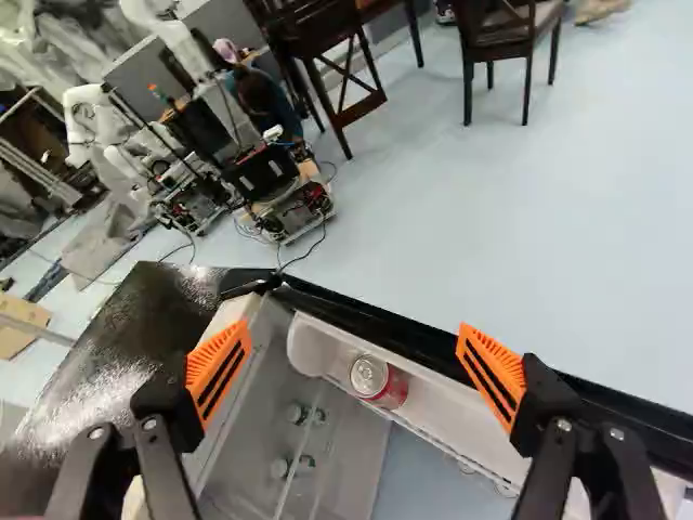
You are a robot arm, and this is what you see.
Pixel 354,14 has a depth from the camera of 4.6 feet.
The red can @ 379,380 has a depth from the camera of 1.0 feet.
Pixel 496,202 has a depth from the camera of 4.2 feet.
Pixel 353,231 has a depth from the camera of 5.1 feet.
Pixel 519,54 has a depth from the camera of 4.3 feet.
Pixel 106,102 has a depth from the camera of 5.4 feet.
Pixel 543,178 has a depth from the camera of 4.1 feet.
